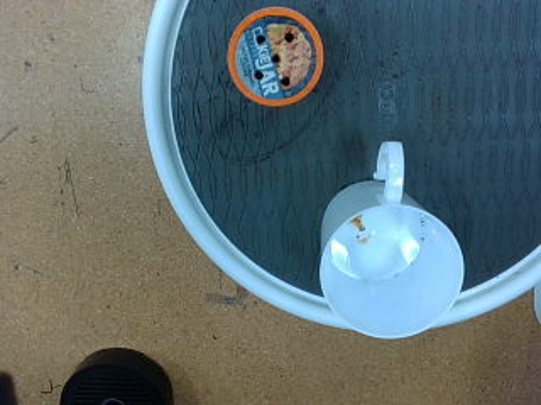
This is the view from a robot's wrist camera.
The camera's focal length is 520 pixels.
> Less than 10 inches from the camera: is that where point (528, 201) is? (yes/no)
no
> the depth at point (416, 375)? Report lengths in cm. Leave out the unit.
57.5
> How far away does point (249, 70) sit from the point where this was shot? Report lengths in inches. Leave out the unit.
11.0
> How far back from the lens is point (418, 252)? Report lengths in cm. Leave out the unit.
33.1
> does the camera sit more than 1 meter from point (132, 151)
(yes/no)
no
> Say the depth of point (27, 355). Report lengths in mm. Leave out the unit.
587
